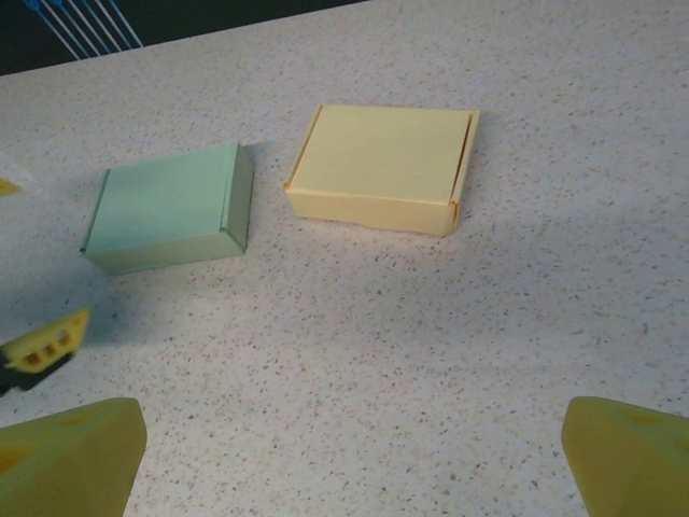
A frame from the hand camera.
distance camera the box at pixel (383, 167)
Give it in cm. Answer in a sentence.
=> The distance from the camera to the box at pixel (383, 167) is 35.6 centimeters.
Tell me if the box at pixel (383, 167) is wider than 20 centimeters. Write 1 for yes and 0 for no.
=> 0
